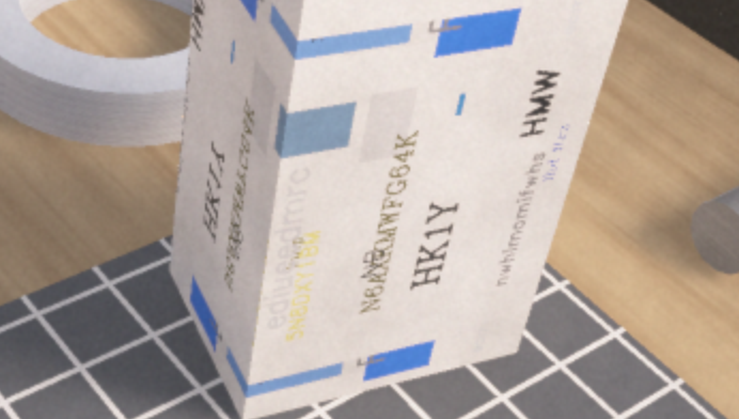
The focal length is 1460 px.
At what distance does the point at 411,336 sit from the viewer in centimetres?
43.8

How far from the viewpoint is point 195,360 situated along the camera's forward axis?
1.462 ft

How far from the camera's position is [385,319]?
42.6cm

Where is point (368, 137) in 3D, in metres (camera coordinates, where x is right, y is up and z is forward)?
(0.000, 0.018, 0.372)

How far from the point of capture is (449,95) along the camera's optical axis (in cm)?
37.5

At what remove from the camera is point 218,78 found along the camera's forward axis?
395 mm

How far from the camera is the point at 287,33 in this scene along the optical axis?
0.345 metres

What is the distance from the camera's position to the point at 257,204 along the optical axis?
0.385m

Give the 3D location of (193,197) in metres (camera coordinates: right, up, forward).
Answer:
(-0.052, 0.004, 0.434)

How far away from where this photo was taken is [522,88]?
385mm

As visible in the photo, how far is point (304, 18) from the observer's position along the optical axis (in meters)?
0.336
